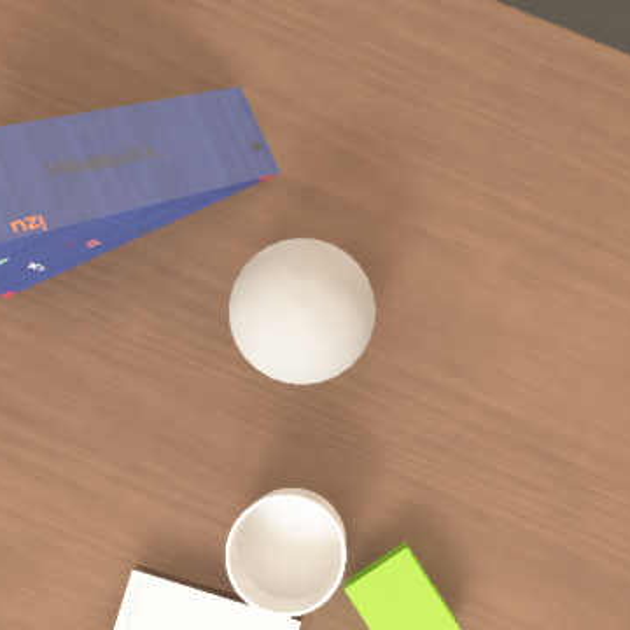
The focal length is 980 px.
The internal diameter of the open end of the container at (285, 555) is 0.05 m.
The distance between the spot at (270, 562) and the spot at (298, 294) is 0.14 m.
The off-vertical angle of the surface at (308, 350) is 54 deg.
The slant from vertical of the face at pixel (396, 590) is 90 deg.
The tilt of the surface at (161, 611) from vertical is 90 deg.
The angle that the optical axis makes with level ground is 85 deg.
